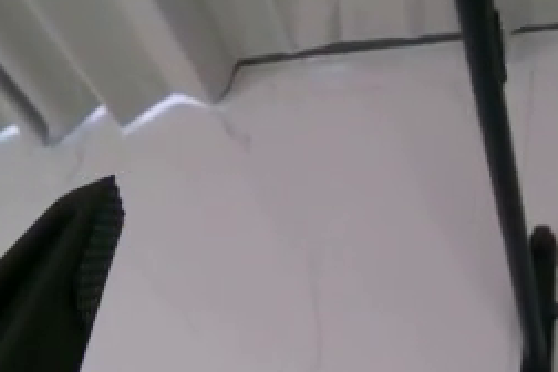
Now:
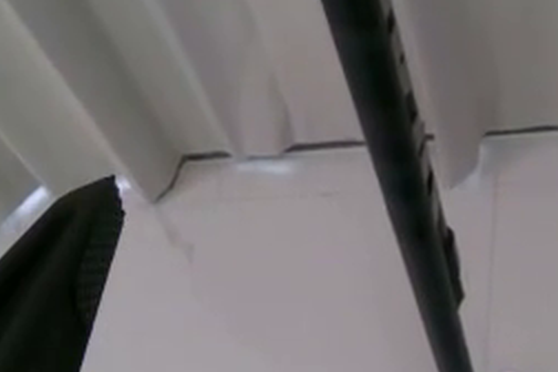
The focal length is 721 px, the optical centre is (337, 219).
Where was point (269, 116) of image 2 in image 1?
[322, 12]
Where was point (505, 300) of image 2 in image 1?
[540, 169]
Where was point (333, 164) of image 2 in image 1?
[382, 62]
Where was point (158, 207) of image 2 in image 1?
[217, 107]
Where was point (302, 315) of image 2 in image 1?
[353, 189]
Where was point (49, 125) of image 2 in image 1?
[120, 27]
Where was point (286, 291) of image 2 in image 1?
[338, 170]
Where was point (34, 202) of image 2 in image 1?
[103, 105]
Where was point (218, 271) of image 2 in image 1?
[274, 156]
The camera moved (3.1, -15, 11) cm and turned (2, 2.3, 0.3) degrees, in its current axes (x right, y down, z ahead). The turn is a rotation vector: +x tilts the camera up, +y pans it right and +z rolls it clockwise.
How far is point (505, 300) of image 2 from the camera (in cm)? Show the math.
Match in image 1: (540, 169)
Lens distortion: small
With the camera's turn undone = (540, 169) rotated by (-2, -2.3, -0.3) degrees = (509, 194)
Parallax in y = 194 - 300 = -106 px
Pixels from centre = 194 - 219 = -25 px
Depth = (focal length × move down - pixels from centre × move ahead) / parallax = (721 × (-15) - (-25) × 11) / (-106) = (-10815 - (-275)) / (-106) = -10540 / (-106) = 99.4 cm
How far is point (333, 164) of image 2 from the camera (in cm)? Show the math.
Match in image 1: (382, 62)
Lens distortion: small
With the camera's turn undone = (382, 62) rotated by (-2, -2.3, -0.3) degrees = (352, 88)
Parallax in y = 88 - 164 = -76 px
Pixels from centre = 88 - 219 = -131 px
Depth = (focal length × move down - pixels from centre × move ahead) / parallax = (721 × (-15) - (-131) × 11) / (-76) = (-10815 - (-1441)) / (-76) = -9374 / (-76) = 123.3 cm
